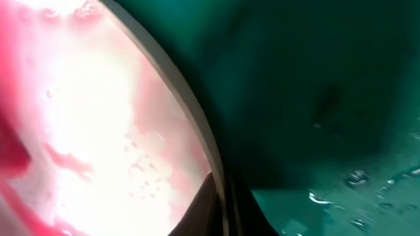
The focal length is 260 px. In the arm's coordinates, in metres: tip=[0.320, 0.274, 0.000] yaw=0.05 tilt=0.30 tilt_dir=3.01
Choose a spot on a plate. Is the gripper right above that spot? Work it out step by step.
Plate: pixel (77, 101)
Going straight down, the gripper lands at: (227, 178)
Offset right in the image: about -0.071 m
Offset up in the image: about 0.022 m
Image right, in the arm's axes = (cos(yaw), sin(yaw)) = (cos(0.05), sin(0.05)) = (0.999, 0.050)
Image up, in the arm's axes = (-sin(yaw), cos(yaw)) = (-0.050, 0.999)
Move = offset right * image right + offset up * image up = -0.071 * (0.999, 0.050) + 0.022 * (-0.050, 0.999) = (-0.072, 0.018) m
Goal = tip + move = (0.320, 0.274) + (-0.072, 0.018) = (0.248, 0.292) m
Distance to move = sqrt((-0.072)^2 + 0.018^2) = 0.074 m
Lined up (within 0.02 m)? 0.074 >= 0.02, so no
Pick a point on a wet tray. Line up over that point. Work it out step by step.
Wet tray: pixel (353, 70)
Going straight down, the gripper lands at: (227, 178)
Offset right in the image: about 0.036 m
Offset up in the image: about 0.046 m
Image right, in the arm's axes = (cos(yaw), sin(yaw)) = (cos(0.05), sin(0.05)) = (0.999, 0.050)
Image up, in the arm's axes = (-sin(yaw), cos(yaw)) = (-0.050, 0.999)
Move = offset right * image right + offset up * image up = 0.036 * (0.999, 0.050) + 0.046 * (-0.050, 0.999) = (0.034, 0.048) m
Goal = tip + move = (0.320, 0.274) + (0.034, 0.048) = (0.354, 0.322) m
Distance to move = sqrt(0.034^2 + 0.048^2) = 0.059 m
Lined up to begin with (within 0.02 m)? 0.059 >= 0.02, so no
